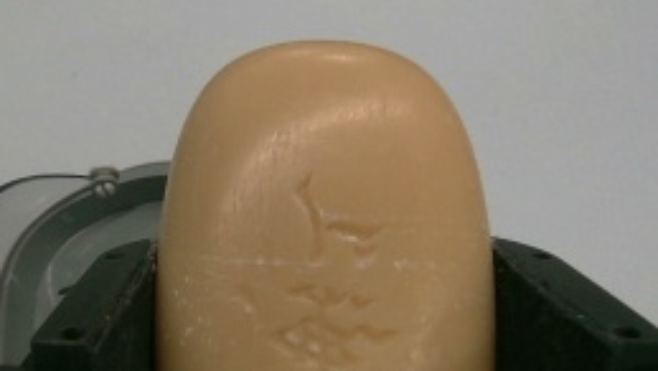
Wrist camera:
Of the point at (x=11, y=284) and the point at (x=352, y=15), the point at (x=352, y=15) is lower.
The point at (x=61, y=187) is 4.9 centimeters above the table.
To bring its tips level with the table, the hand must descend 9.0 centimeters.
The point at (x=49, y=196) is 4.9 centimeters above the table.
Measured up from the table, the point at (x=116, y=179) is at 4.9 centimeters.
